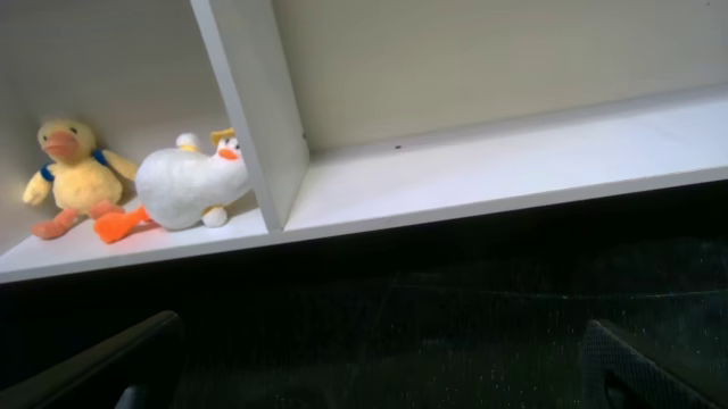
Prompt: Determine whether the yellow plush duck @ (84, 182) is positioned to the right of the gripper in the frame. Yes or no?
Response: no

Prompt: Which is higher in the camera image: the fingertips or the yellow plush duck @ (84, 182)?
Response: the yellow plush duck @ (84, 182)

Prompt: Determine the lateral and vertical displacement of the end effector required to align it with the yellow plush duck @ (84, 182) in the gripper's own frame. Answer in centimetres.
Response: left by 31.6 centimetres and down by 9.4 centimetres

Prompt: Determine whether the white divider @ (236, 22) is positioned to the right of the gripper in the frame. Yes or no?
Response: no

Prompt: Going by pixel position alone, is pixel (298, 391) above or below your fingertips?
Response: below

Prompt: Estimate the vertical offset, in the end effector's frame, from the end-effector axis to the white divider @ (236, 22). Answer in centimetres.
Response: up by 6.8 centimetres

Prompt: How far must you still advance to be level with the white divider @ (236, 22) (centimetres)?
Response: about 24.3 centimetres

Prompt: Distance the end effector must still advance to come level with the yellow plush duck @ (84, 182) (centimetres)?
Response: about 30.2 centimetres

